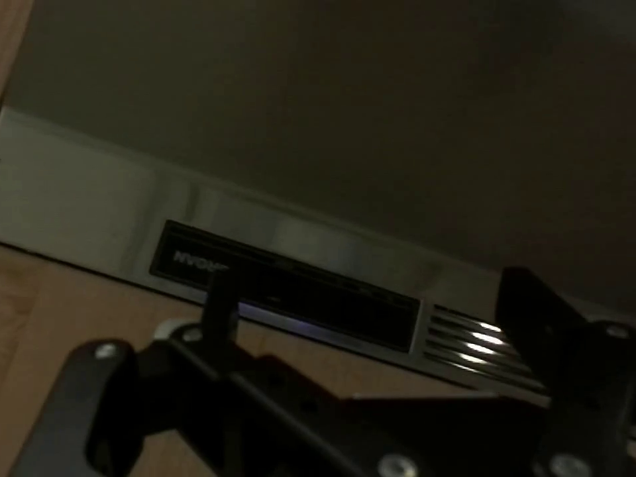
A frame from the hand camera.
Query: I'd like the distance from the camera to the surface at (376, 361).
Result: Roughly 10.8 in.
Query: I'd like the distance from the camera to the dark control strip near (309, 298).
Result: Roughly 10.6 in.
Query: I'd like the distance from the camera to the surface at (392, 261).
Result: Roughly 11.2 in.
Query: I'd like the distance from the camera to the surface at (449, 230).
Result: Roughly 10.6 in.
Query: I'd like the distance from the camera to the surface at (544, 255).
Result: Roughly 10.6 in.
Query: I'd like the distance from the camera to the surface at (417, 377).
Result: Roughly 11.0 in.
